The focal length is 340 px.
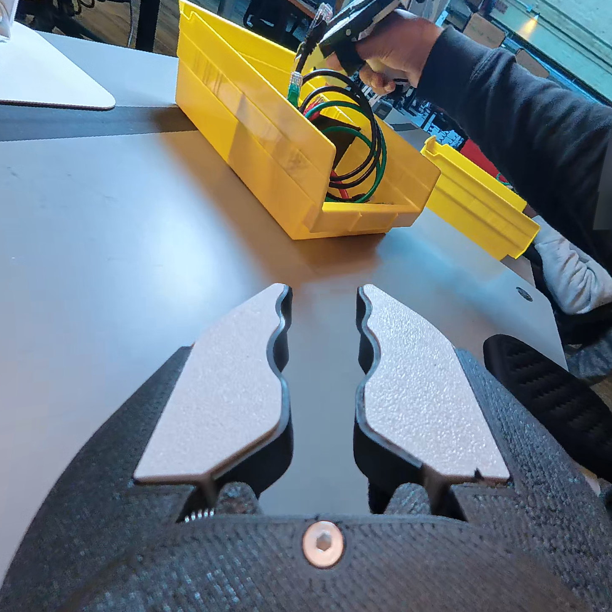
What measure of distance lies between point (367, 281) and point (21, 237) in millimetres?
280

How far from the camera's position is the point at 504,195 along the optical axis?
2.655ft

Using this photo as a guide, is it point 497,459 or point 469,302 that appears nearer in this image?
point 497,459

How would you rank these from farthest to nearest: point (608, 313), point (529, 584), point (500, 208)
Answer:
point (608, 313), point (500, 208), point (529, 584)

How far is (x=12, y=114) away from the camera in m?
0.288

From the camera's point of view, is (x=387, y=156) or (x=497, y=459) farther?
(x=387, y=156)

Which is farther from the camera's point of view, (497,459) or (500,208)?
(500,208)

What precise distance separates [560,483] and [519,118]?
39.4 centimetres

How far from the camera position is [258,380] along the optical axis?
3.29 inches

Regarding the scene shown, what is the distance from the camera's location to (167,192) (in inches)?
12.19

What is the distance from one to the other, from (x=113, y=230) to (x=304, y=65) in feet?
1.046

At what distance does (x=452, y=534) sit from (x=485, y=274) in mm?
580

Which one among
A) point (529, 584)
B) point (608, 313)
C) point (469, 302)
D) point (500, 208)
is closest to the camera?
point (529, 584)

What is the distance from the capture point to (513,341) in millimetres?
383

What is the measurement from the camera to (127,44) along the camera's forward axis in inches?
87.50

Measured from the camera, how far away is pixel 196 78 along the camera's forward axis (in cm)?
39.6

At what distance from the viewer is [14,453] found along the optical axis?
144 mm

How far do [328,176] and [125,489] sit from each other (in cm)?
27.5

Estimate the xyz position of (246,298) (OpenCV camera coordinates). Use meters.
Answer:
(-0.044, -0.006, 0.264)

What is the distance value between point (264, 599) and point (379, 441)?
0.033 m

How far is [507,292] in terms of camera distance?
54.0 centimetres

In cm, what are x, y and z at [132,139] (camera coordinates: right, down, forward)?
(-16.6, -16.2, 34.5)

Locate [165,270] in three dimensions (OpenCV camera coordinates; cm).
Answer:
(-9.8, -2.5, 24.8)
